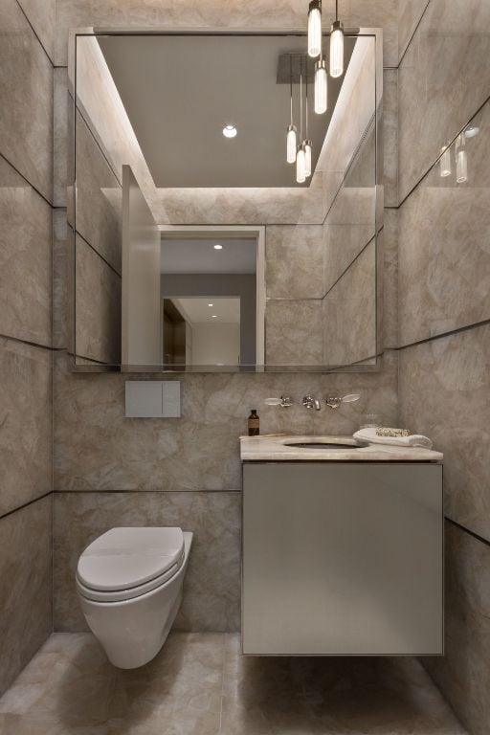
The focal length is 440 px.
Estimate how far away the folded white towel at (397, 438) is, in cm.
139.3
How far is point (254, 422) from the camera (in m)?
1.700
